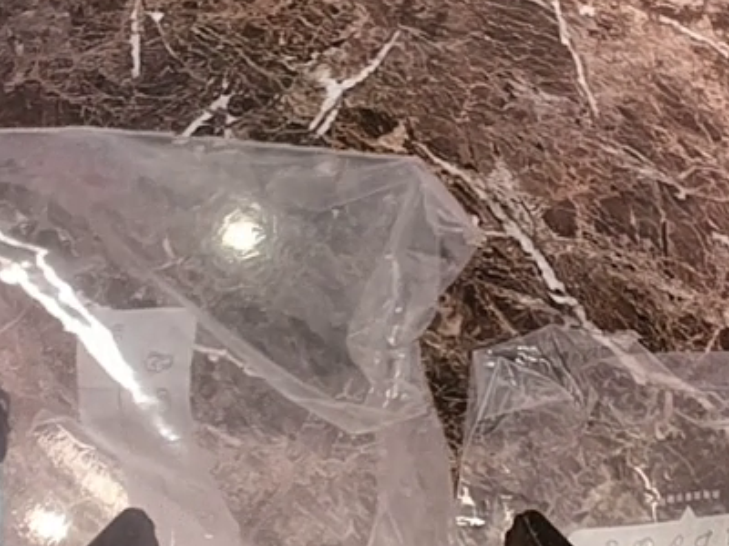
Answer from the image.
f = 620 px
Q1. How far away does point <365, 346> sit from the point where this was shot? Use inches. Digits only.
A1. 10.4

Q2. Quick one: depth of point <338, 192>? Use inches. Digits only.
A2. 11.1

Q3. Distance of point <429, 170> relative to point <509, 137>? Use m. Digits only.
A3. 0.041

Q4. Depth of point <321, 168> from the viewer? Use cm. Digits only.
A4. 28.5

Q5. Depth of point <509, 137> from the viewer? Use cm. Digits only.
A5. 27.9

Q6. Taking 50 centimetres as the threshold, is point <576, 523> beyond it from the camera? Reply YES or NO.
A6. NO.

